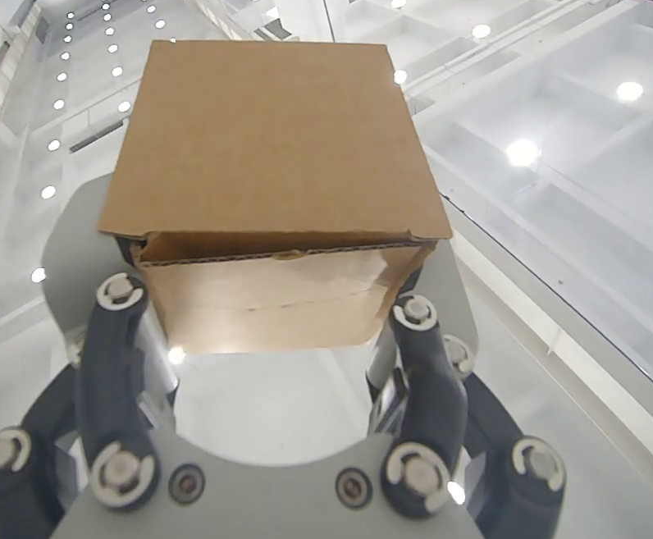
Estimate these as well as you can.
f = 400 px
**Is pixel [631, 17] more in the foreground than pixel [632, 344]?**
nope

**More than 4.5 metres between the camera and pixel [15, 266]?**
yep

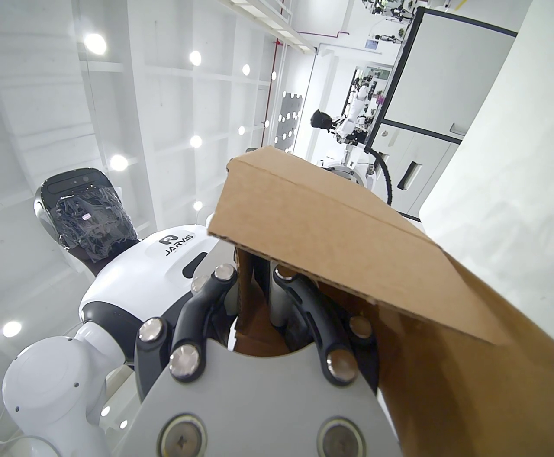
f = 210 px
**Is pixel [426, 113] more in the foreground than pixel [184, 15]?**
yep

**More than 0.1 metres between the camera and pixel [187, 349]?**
nope

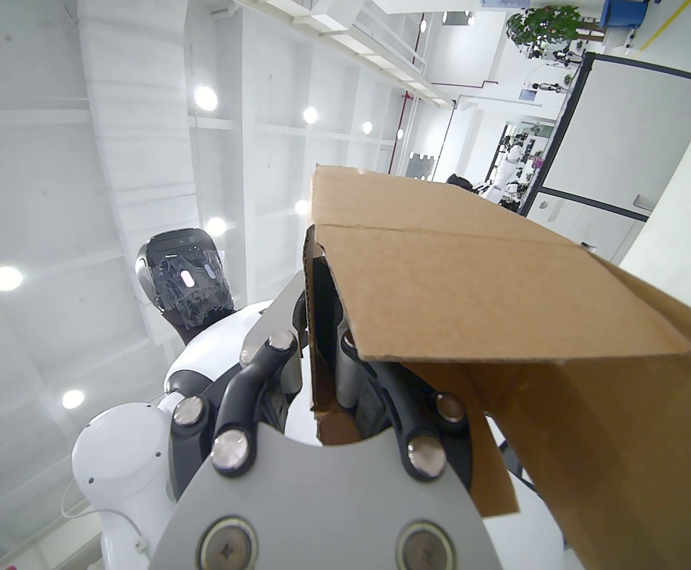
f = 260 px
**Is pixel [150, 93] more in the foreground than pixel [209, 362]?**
nope

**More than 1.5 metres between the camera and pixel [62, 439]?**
yep

